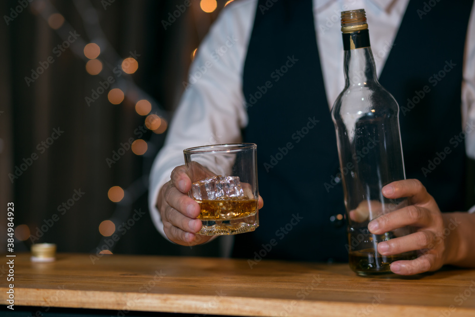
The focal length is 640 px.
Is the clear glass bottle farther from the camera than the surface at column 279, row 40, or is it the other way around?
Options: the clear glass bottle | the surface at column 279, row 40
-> the surface at column 279, row 40
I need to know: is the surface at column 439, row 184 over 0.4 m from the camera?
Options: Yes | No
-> Yes
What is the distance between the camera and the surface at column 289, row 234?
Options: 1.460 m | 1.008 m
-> 1.008 m
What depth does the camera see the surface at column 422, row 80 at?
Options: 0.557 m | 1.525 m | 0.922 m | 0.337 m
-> 0.922 m
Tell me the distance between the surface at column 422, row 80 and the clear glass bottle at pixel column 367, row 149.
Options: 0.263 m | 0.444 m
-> 0.263 m
